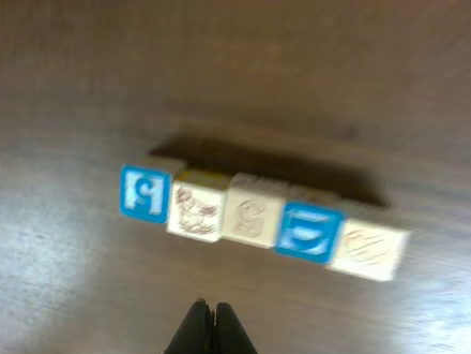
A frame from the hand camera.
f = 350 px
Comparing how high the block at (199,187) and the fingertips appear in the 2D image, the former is higher.
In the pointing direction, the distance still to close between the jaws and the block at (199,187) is 0.10 meters.
